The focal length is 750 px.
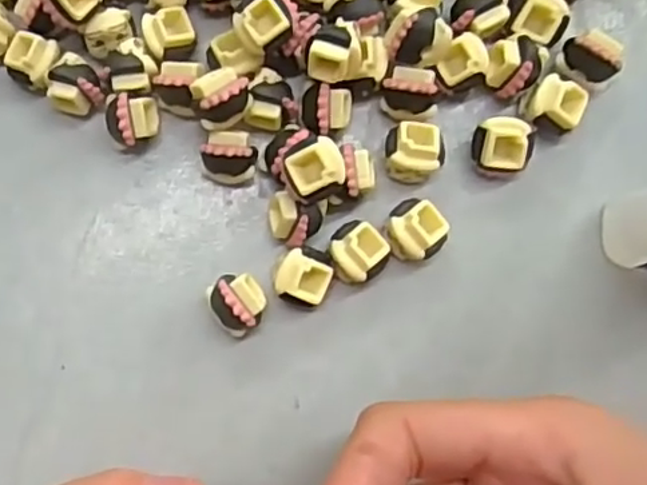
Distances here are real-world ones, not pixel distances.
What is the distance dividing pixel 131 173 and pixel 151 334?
48 millimetres

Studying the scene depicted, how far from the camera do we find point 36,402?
0.20 m

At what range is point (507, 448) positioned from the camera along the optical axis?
0.580 ft

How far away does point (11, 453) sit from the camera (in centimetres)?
20.1

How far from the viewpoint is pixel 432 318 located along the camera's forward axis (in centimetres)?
22.0

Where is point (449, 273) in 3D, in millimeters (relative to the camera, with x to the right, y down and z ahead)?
(35, 9, 222)

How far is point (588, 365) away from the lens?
0.22 m

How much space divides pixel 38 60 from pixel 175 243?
0.07 metres

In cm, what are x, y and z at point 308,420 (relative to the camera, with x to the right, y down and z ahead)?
(-0.5, 5.0, 21.2)

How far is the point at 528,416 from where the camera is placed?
0.589 feet

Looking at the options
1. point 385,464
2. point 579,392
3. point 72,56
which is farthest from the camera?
point 579,392

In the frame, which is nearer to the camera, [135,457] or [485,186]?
[135,457]

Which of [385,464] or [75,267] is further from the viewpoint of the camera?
[75,267]

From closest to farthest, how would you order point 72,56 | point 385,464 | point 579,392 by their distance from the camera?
point 385,464
point 72,56
point 579,392

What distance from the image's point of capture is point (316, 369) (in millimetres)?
214

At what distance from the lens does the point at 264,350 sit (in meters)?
0.21

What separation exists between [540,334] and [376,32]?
0.10 meters

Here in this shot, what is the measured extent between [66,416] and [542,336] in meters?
0.14

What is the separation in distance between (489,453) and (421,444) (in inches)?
0.59

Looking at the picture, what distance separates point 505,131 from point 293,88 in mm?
60

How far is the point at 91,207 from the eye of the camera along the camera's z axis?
0.21 meters

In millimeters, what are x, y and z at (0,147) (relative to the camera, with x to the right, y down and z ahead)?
(-96, -28, 210)

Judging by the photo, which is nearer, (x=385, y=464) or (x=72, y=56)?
(x=385, y=464)
